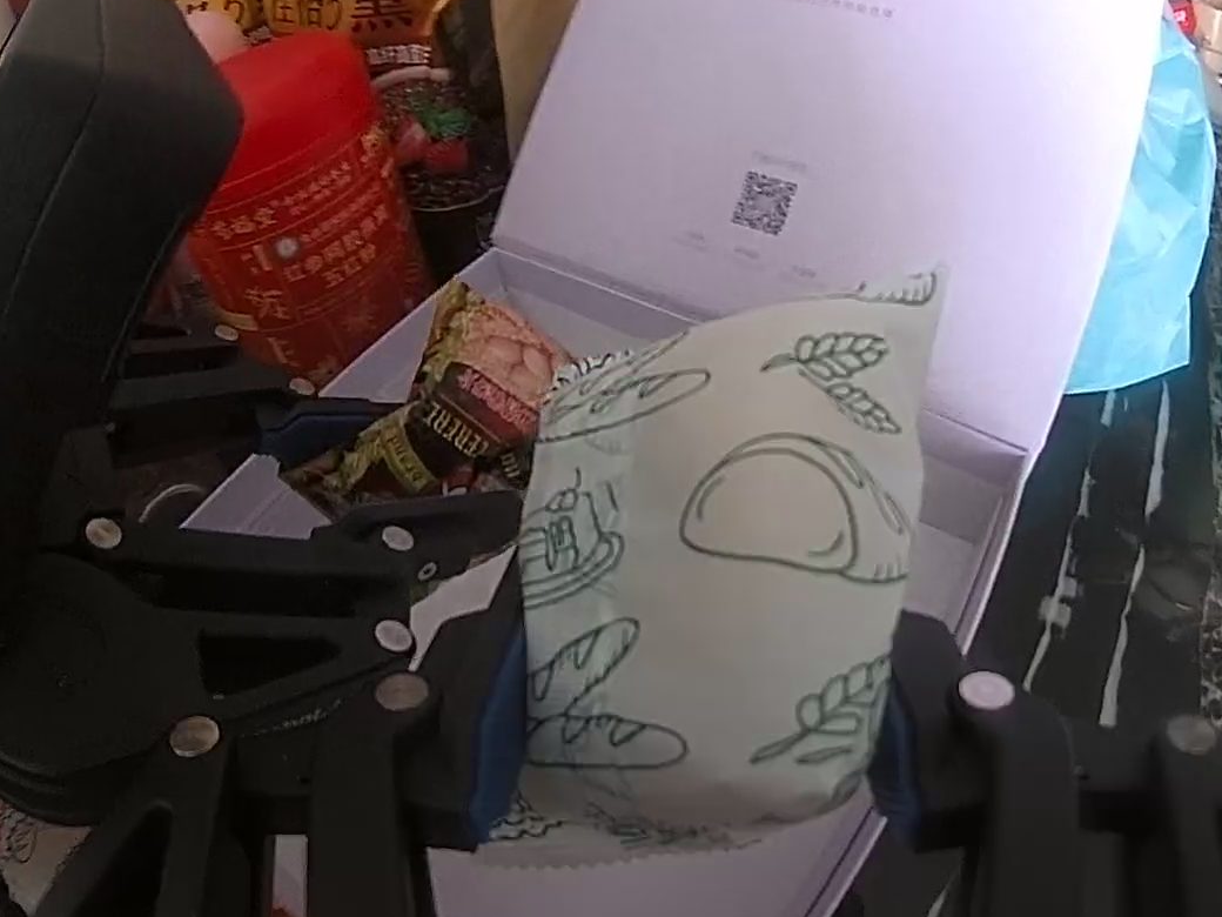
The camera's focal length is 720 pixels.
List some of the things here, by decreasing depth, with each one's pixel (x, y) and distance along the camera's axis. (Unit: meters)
- blue plastic bag: [1137, 329]; 0.268 m
- brown snack packet: [484, 376]; 0.178 m

